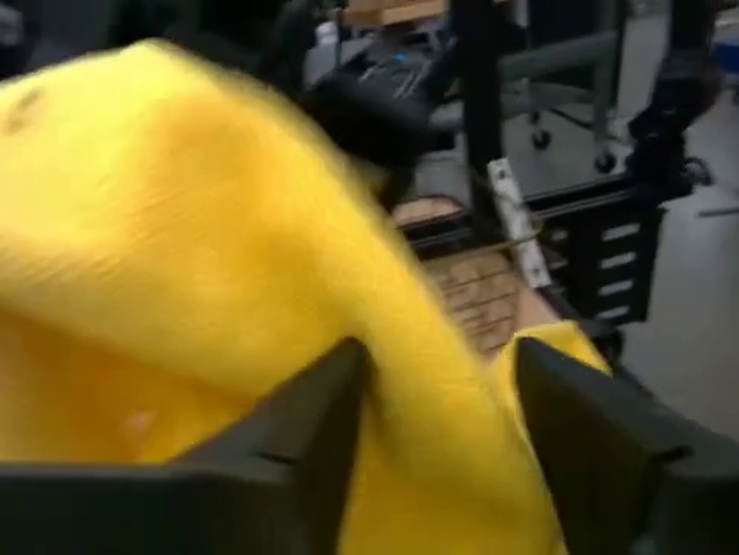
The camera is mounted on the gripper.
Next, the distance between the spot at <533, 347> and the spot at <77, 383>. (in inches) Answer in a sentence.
As the crow flies, the spot at <533, 347> to the spot at <77, 383> is 4.1 inches.
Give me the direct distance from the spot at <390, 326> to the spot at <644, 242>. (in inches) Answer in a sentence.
The spot at <390, 326> and the spot at <644, 242> are 25.7 inches apart.
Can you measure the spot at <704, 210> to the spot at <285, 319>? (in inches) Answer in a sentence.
The Euclidean distance from the spot at <704, 210> to the spot at <285, 319> measures 101.6 inches.
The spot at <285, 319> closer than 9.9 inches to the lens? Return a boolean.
True
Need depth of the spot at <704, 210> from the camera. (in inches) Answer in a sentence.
The estimated depth of the spot at <704, 210> from the camera is 85.1 inches.
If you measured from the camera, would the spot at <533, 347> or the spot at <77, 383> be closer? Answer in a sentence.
From the camera's viewpoint, the closer of the spot at <533, 347> and the spot at <77, 383> is the spot at <533, 347>.
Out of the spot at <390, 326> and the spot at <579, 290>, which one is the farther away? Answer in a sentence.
In terms of distance to the camera, between the spot at <390, 326> and the spot at <579, 290> the larger belongs to the spot at <579, 290>.
